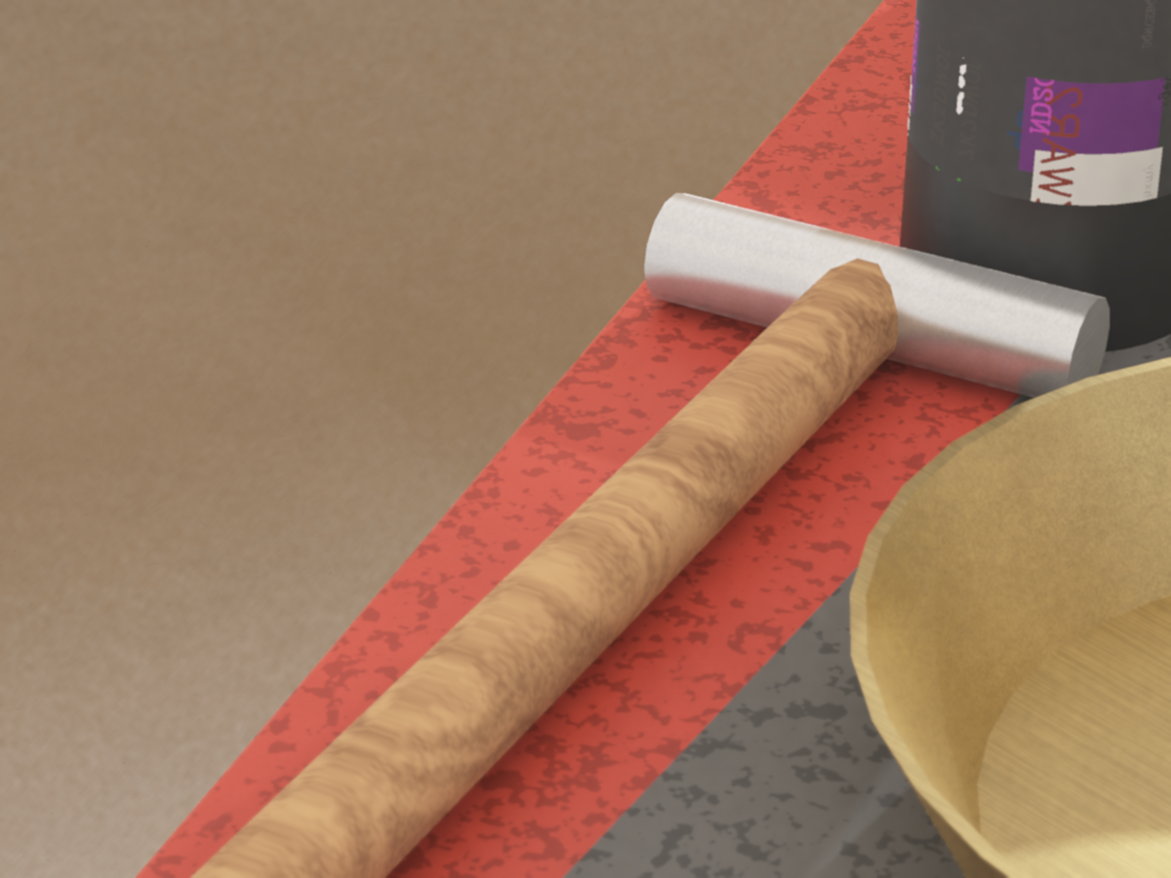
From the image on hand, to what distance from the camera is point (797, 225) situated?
0.80 meters

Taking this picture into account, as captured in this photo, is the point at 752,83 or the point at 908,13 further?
the point at 752,83

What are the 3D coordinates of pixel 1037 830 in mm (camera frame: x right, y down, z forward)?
(86, 74, 626)

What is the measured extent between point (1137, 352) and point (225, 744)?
5.045 feet

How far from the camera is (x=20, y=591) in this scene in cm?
243.3

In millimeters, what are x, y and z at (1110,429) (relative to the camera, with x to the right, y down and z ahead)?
(110, -2, 694)

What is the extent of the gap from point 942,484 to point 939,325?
117 mm

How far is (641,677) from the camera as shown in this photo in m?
0.68

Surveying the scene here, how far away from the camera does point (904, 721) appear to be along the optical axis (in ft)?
1.98

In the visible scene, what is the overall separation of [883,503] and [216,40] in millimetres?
2644

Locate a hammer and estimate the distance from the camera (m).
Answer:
(662, 506), 0.689 m

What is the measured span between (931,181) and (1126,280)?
2.06 inches

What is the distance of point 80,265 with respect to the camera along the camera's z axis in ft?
9.46

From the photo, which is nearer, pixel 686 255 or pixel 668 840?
pixel 668 840

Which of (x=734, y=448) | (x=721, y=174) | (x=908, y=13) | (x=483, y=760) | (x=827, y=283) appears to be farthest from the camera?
(x=721, y=174)

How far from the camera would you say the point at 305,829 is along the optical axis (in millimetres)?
588

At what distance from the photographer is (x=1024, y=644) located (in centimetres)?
67.2

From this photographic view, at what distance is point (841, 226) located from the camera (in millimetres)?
857
